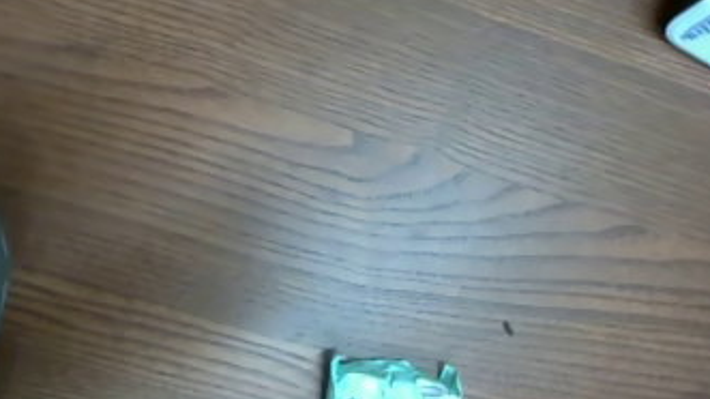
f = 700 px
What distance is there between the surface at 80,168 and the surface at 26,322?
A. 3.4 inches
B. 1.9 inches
A.
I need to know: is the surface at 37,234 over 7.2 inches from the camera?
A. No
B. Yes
B.
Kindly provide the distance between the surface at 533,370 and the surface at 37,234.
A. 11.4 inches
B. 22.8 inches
A.
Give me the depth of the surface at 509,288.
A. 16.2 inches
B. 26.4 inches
A.
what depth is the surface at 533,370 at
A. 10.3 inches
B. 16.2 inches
B.
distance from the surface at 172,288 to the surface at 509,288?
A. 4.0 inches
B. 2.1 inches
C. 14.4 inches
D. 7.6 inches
D.
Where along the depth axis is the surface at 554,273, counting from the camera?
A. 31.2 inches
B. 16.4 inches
B.
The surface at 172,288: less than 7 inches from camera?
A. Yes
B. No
B.
